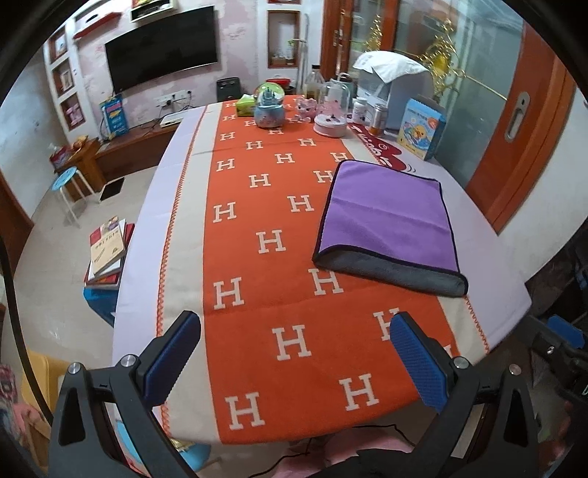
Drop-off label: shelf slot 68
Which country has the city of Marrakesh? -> Marrakesh is in Morocco.
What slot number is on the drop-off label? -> Slot 68
How far into the scene is the blue box at pixel column 421, row 127, counting from the camera? Measure in millimeters. Number only. -> 545
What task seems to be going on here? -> Folding or spreading a cloth
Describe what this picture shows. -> A wide-angle view looks down on a long table with an orange H-patterned cloth, a purple towel with a grey edge lying on it, and two dark gripper jaws in the foreground.
Estimate the camera's range to the orange H-patterned runner at pixel column 272, row 243. Measure in millimeters. Number only. -> 389
The point at pixel column 395, row 88 — depth? Measure in millimeters. Number only. -> 564
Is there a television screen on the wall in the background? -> Yes, there is.
Which object lies further away from the lens, the spot at pixel column 465, row 128 or the purple towel at pixel column 390, row 217? -> spot at pixel column 465, row 128
